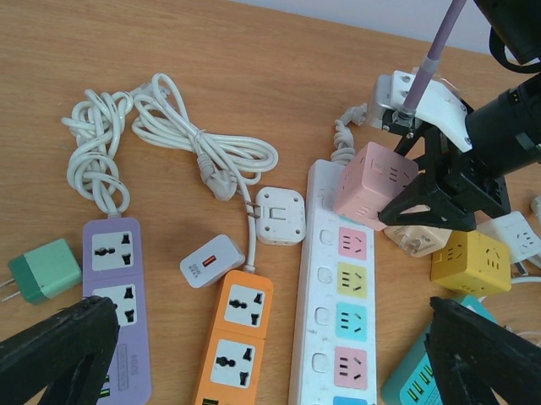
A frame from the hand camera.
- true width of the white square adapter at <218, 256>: 3.0 centimetres.
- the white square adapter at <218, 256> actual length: 5.2 centimetres.
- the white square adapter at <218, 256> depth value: 29.1 centimetres.
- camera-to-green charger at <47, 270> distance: 27.6 centimetres.
